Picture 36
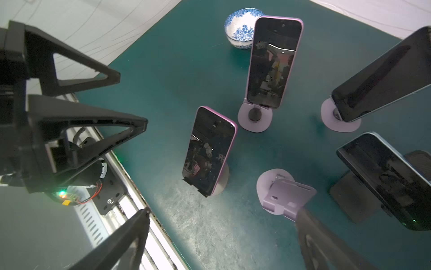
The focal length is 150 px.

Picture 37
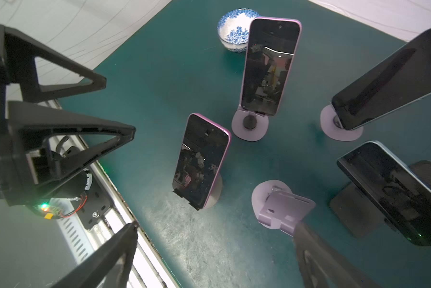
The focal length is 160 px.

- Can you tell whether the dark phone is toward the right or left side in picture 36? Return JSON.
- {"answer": "right"}
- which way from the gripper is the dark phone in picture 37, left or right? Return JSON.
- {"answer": "right"}
